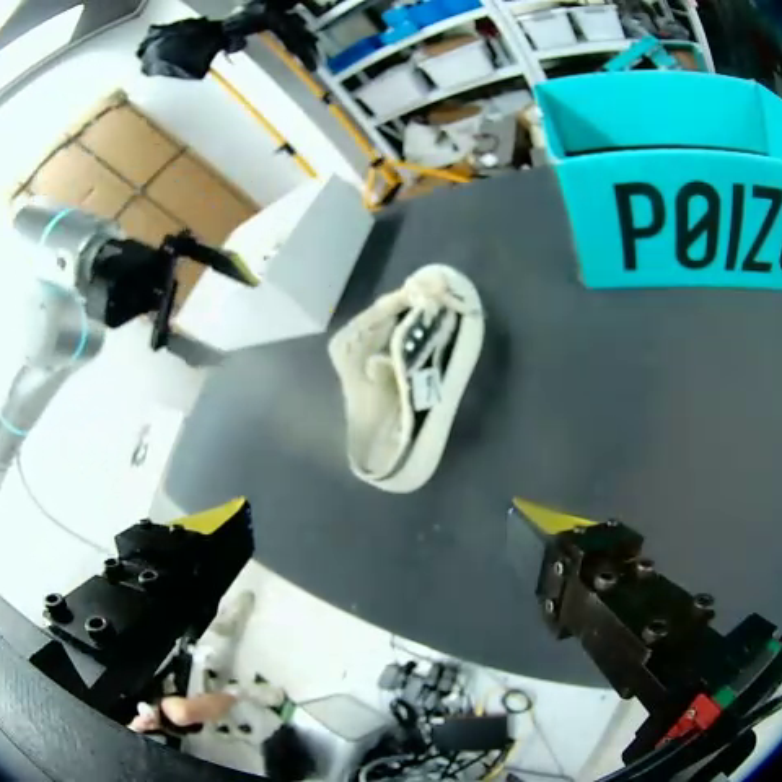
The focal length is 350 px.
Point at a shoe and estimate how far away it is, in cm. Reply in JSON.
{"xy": [404, 357], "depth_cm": 30.1}
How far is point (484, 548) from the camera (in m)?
0.258
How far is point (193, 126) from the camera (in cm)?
133.8
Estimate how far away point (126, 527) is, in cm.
116.5
